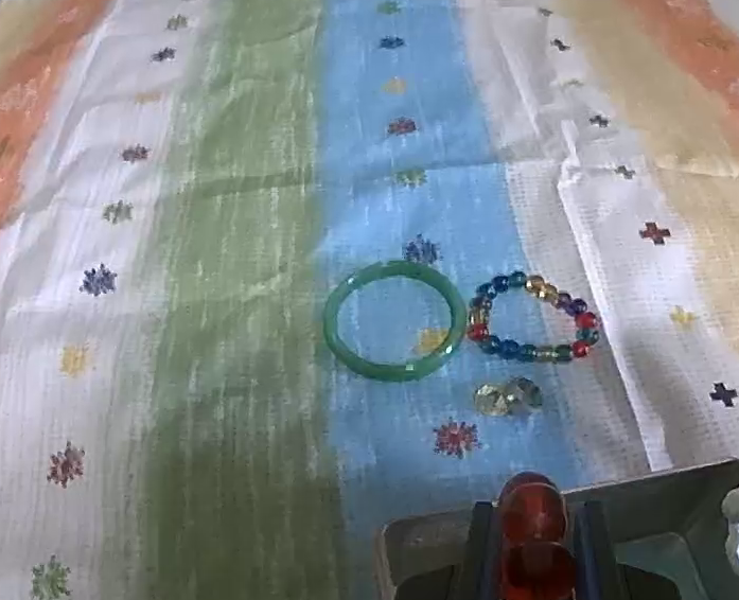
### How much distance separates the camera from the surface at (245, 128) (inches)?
17.5 inches

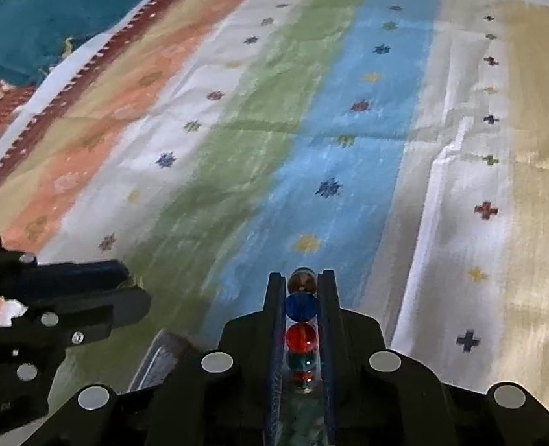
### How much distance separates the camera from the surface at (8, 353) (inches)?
4.1 inches

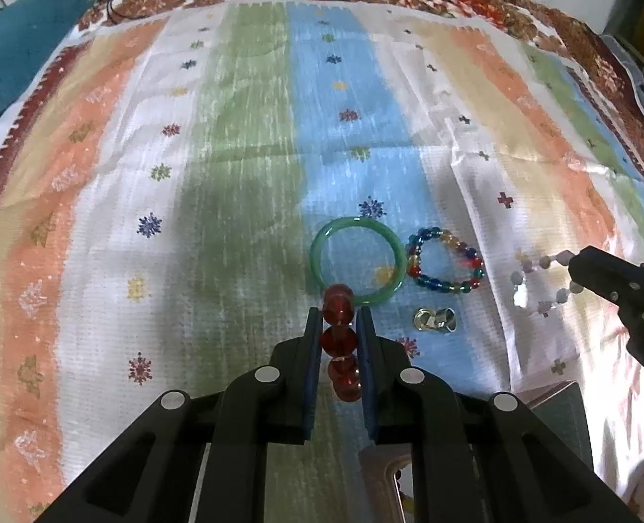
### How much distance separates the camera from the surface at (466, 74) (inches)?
14.2 inches

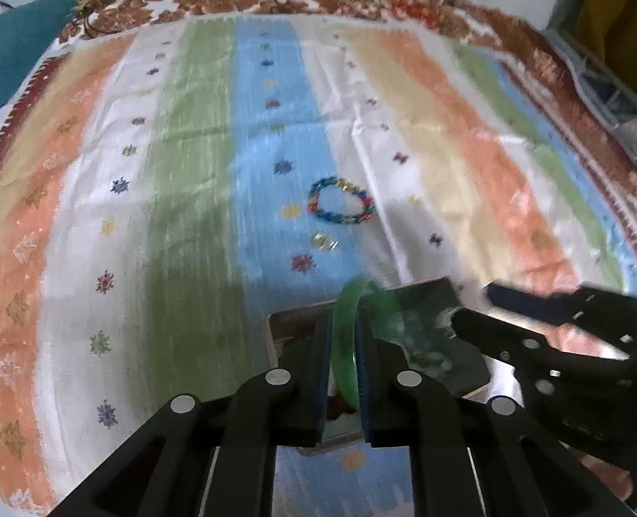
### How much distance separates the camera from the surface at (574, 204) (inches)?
15.8 inches

